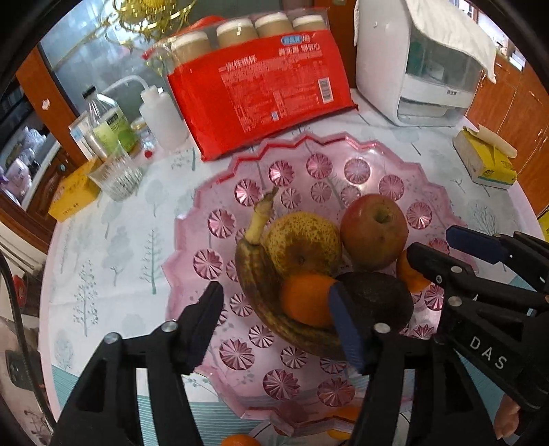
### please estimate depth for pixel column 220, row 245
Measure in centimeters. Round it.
20 cm

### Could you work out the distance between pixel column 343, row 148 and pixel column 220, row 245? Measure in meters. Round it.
0.17 m

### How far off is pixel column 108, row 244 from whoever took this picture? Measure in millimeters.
268 mm

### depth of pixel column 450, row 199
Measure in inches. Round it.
9 in

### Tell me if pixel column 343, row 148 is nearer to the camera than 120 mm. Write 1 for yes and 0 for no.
0

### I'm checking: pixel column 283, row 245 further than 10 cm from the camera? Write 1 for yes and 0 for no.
1

